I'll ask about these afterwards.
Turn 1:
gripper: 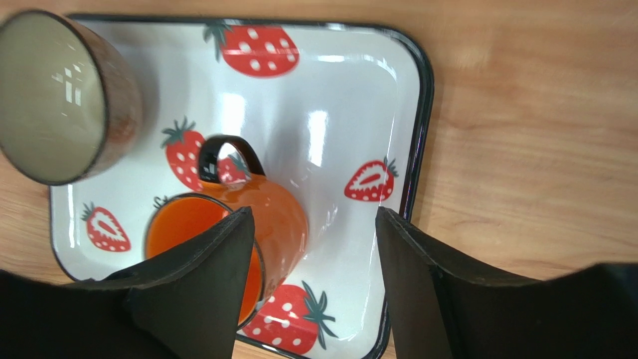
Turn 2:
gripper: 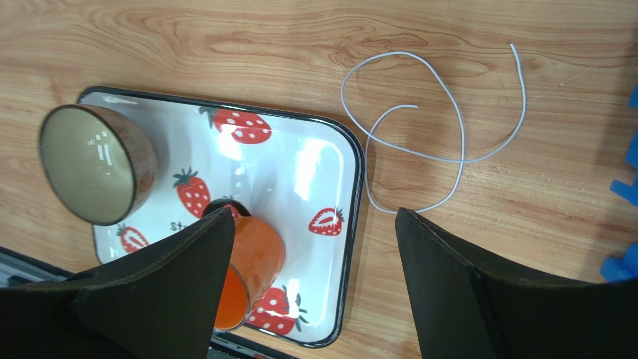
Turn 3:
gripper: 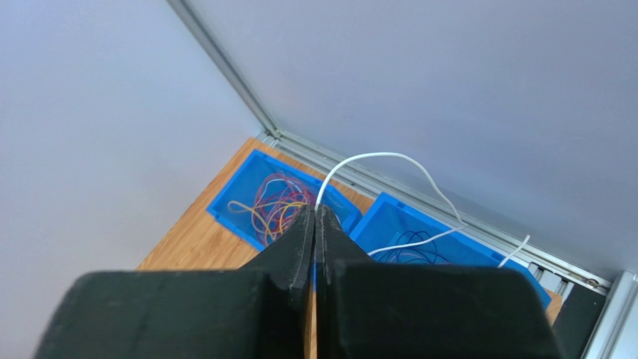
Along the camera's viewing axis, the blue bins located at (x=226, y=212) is 62.5 centimeters out.
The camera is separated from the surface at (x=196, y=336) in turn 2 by 10.4 centimeters.
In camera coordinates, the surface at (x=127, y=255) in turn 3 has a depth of 71.5 centimeters.
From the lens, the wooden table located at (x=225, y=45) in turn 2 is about 31.6 centimeters away.
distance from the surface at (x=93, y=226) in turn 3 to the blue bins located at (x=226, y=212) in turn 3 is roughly 27.2 centimeters
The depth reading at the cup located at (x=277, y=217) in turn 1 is 21.4 centimeters.
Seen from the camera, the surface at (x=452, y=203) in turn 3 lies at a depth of 56.9 centimeters.
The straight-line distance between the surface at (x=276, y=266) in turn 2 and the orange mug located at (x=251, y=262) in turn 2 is 4.8 centimeters.
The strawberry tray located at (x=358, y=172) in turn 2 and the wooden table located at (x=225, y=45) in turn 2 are 18.1 centimeters apart.
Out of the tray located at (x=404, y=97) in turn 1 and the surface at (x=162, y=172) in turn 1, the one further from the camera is the surface at (x=162, y=172) in turn 1.
